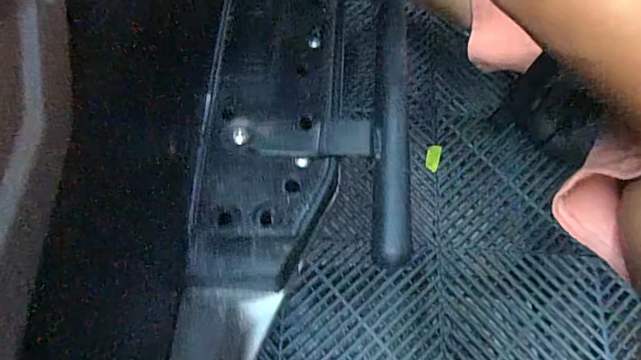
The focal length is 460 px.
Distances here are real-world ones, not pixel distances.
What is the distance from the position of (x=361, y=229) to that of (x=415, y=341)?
0.507 ft

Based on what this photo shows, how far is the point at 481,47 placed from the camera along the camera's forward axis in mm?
485

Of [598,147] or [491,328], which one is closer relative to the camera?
[598,147]

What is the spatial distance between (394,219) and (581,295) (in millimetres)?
251

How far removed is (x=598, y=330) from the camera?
0.591 metres

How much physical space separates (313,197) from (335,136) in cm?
4.9

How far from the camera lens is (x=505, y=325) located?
59.7 centimetres

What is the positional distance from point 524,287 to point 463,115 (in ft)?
0.826

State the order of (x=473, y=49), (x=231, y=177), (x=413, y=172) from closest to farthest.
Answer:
1. (x=231, y=177)
2. (x=473, y=49)
3. (x=413, y=172)

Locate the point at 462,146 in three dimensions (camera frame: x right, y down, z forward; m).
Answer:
(0.204, -0.048, 0.674)

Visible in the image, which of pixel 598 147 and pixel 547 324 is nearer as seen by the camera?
pixel 598 147

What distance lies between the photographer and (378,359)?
573mm

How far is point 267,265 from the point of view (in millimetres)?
271

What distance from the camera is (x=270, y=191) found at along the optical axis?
31.0 cm

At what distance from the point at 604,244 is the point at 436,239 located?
0.952 feet

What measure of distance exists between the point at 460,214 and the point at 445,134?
0.119m

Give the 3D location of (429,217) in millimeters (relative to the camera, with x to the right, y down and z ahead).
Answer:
(149, 52, 642)

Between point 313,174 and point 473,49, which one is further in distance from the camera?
point 473,49

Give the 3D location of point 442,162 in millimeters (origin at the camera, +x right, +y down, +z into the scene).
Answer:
(173, -25, 665)

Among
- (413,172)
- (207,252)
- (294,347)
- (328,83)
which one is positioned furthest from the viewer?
(413,172)

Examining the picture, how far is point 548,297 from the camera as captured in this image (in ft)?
1.984

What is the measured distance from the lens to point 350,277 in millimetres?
608

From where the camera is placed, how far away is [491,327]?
0.596 metres
